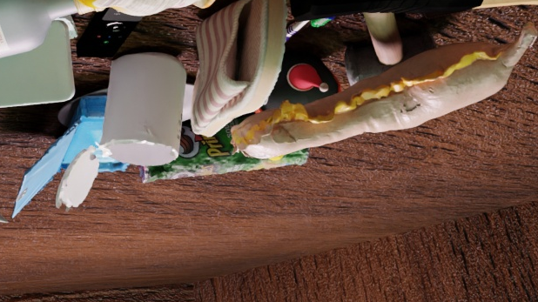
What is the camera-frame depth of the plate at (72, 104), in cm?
92.0
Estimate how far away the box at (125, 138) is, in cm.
77.6
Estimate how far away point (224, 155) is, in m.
1.01
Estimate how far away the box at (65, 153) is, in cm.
92.5
